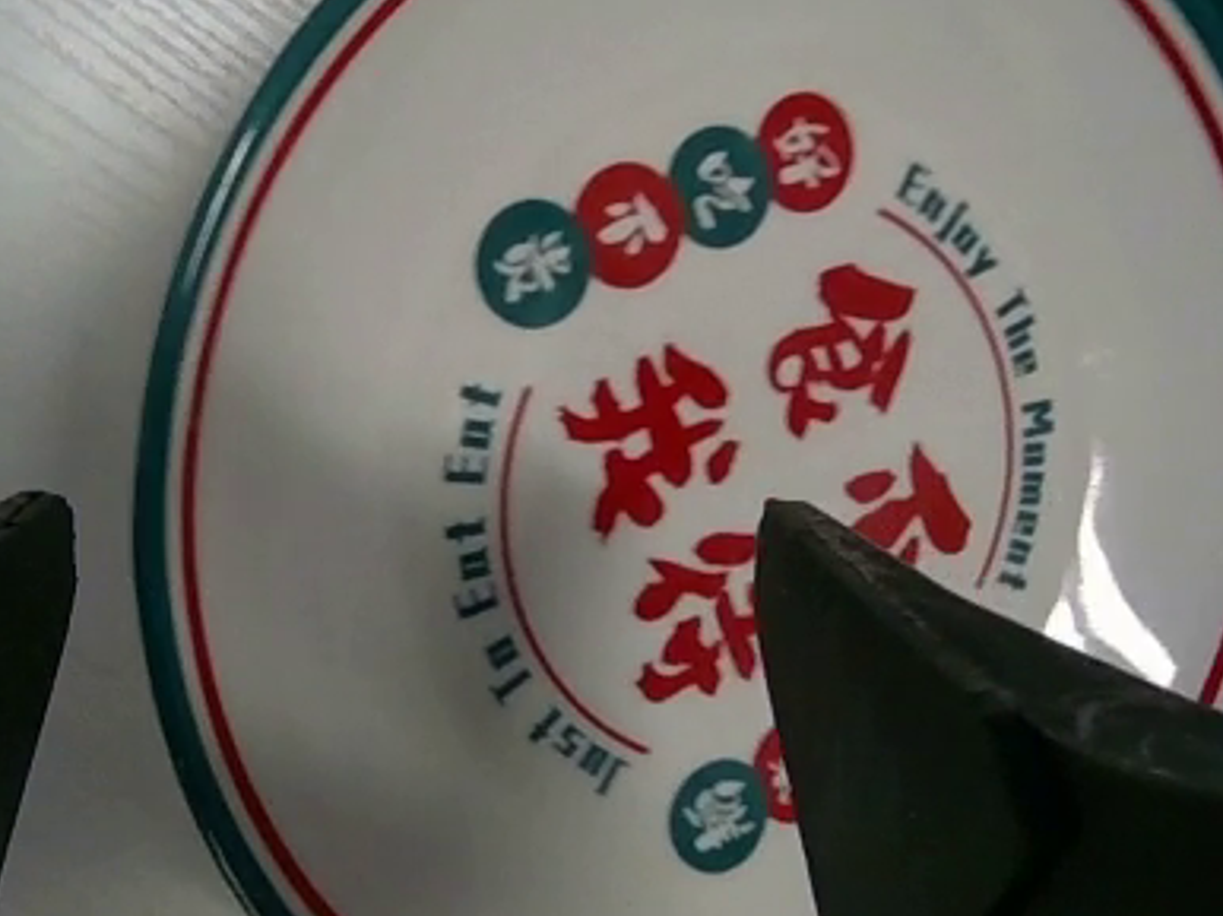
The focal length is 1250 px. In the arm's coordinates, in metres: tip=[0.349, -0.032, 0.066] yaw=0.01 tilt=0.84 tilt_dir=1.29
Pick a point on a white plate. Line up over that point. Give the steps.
White plate: at (838, 118)
Spot straight below the gripper: (345, 481)
Error right in the image ≈ 0.079 m
Error up in the image ≈ 0.054 m
Image right, in the arm's axes = (cos(yaw), sin(yaw)) = (cos(0.01), sin(0.01)) = (1.000, 0.010)
Image up, in the arm's axes = (-sin(yaw), cos(yaw)) = (-0.010, 1.000)
Move = error right × image right + error up × image up = 0.079 × (1.000, 0.010) + 0.054 × (-0.010, 1.000) = (0.078, 0.055) m
Goal = tip + move = (0.349, -0.032) + (0.078, 0.055) = (0.427, 0.023) m
Distance to move = √(0.078² + 0.055²) = 0.095 m
Already lined up (within 0.02 m)? 0.095 ≥ 0.02, so no
